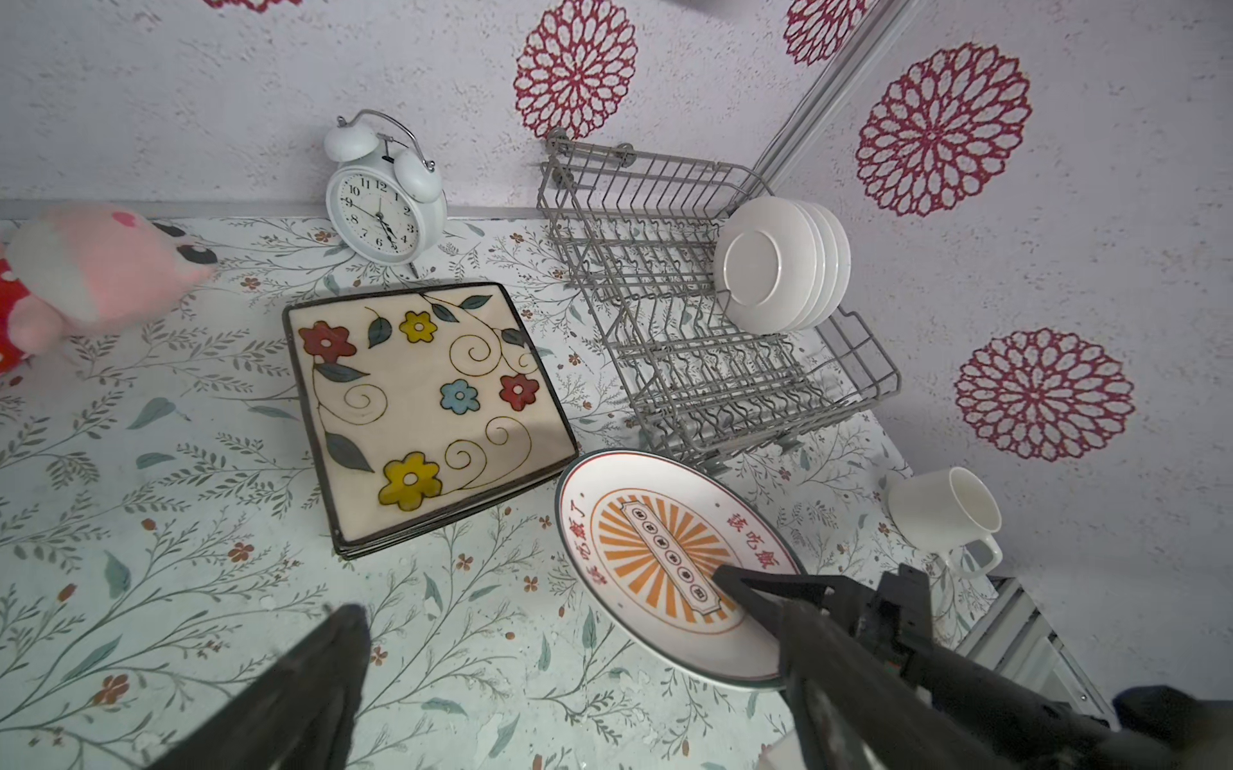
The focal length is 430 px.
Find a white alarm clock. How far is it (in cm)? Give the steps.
Location: (383, 194)
Opposite edges: (327, 188), (441, 185)
Span in pixels = √((441 - 327)² + (188 - 185)²) = 114 px
Real span ≈ 11.8 cm
Depth = focal length × real span / span in pixels = 430 × 11.8 / 114 = 44.5 cm
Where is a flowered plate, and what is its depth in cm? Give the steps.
Location: (434, 418)
Opposite edges: (309, 435), (546, 376)
Span in pixels = √((546 - 309)² + (435 - 376)²) = 244 px
Real span ≈ 20.8 cm
Depth = focal length × real span / span in pixels = 430 × 20.8 / 244 = 36.7 cm
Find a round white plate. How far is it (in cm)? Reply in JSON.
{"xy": [764, 247], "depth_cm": 60.6}
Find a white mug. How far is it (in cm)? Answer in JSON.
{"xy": [944, 509], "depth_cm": 55.1}
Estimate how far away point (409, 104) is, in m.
0.495
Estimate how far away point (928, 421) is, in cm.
70.5
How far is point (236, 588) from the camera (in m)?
0.317
